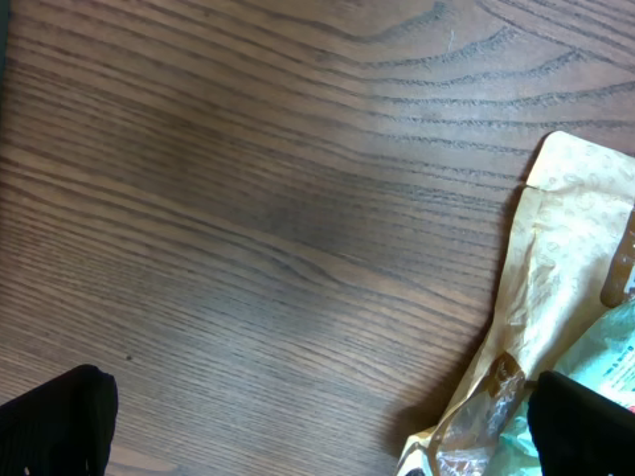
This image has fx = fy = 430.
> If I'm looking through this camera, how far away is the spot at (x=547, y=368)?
Its depth is about 19.1 centimeters.
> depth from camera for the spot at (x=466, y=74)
It's about 18.8 centimeters away.
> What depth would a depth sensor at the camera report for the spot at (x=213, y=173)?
Maybe 20.6 centimeters.
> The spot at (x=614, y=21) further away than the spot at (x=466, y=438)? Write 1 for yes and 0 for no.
0
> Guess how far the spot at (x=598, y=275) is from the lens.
It's roughly 18.6 centimeters from the lens.
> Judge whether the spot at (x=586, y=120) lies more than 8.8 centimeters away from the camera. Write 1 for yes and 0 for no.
1
